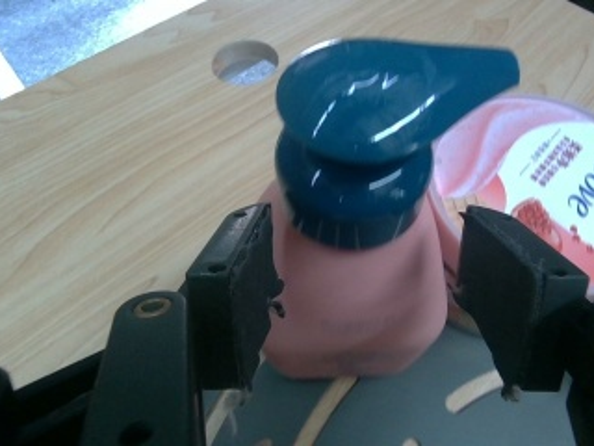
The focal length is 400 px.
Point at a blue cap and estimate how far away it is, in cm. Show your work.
Pixel: (372, 95)
Endpoints: (398, 41), (398, 235)
Apparent size = 235 − 41 = 194 px
Physical size ≈ 4.3 cm
Distance = focal length × physical size / apparent size = 400 × 4.3 / 194 = 8.9 cm
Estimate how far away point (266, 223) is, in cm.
9.5
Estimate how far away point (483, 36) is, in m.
0.316
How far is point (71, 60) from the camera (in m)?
1.231
